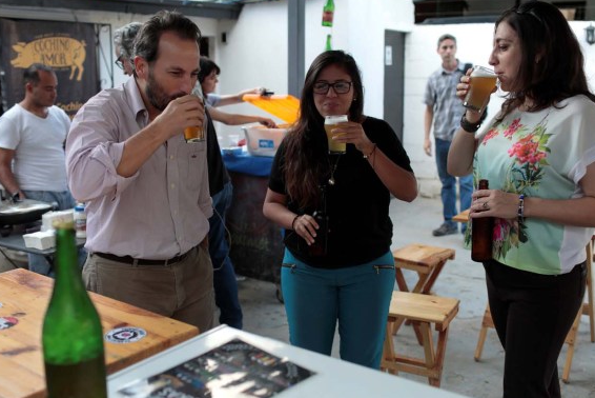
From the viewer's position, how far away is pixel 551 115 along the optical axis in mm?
1925

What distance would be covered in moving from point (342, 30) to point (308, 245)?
6.01 metres

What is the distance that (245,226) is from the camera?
15.8ft

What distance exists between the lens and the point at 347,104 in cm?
239

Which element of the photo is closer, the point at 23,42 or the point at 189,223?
the point at 189,223

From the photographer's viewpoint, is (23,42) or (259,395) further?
(23,42)

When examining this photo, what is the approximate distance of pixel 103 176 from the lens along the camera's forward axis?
5.83 feet

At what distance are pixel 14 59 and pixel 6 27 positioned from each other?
11.0 inches

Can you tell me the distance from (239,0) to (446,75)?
126 inches

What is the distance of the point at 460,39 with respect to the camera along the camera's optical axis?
28.0ft

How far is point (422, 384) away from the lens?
49.6 inches

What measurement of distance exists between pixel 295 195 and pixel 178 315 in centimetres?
64

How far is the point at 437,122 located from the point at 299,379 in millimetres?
5925

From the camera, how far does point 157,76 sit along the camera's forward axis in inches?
77.0

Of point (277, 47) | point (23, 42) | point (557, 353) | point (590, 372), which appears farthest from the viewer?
point (277, 47)

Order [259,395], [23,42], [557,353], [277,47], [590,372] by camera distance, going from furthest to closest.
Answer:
[277,47]
[23,42]
[590,372]
[557,353]
[259,395]

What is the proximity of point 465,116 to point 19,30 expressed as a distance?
4.79 meters

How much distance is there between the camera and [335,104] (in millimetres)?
2365

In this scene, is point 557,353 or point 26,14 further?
point 26,14

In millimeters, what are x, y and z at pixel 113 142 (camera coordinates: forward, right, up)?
(1882, -569, 173)

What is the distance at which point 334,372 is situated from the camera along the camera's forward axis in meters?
1.30

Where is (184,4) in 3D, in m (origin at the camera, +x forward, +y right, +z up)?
(7.34, -1.36, 2.34)

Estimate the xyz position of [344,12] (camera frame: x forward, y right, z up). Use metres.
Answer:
(7.75, 0.60, 2.38)
